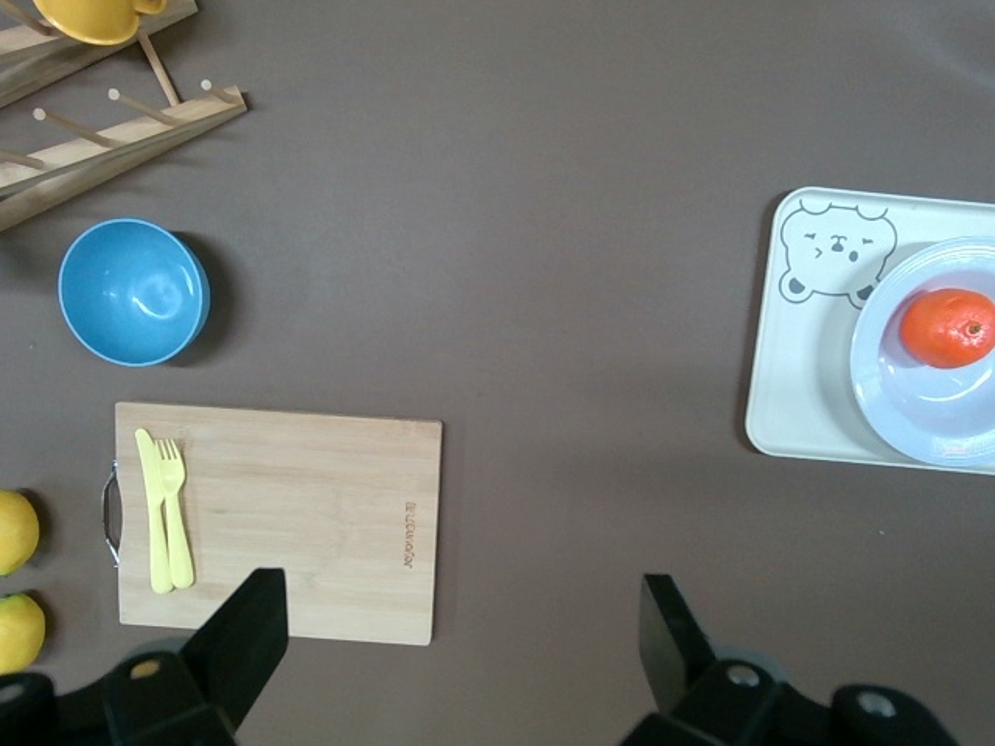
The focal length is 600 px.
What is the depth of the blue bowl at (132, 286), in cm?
56.1
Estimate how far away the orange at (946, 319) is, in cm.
55.4
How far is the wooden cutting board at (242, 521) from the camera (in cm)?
61.9
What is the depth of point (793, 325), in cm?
59.8
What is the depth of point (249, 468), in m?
0.609
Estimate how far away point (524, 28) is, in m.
0.570
